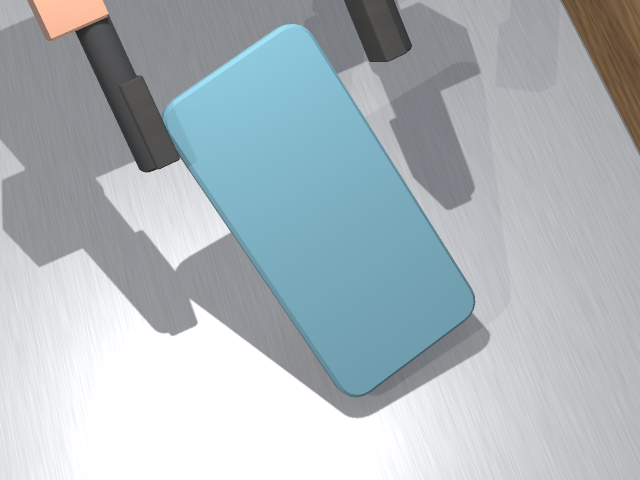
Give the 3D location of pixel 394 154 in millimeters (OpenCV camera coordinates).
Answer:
(36, -42, 637)

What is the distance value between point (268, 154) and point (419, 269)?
3.27 inches

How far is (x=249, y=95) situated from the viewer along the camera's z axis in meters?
0.53

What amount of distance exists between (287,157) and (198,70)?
149 mm

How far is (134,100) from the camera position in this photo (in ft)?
1.65

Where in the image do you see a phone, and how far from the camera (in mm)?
(319, 209), 539 mm

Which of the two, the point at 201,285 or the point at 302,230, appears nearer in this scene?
the point at 302,230

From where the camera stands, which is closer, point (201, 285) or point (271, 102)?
point (271, 102)

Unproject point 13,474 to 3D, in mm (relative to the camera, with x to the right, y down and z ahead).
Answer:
(-130, 99, 550)

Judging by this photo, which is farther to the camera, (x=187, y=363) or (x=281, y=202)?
(x=187, y=363)

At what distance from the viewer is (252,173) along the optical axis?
0.53 m

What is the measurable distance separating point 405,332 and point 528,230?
95 millimetres

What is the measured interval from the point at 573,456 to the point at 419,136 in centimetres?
17.8

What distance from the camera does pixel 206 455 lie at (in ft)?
1.82

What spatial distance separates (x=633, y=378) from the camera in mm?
574

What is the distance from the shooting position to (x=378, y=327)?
0.55m

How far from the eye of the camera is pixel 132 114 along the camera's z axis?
1.658ft

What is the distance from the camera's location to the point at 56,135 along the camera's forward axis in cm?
64.2
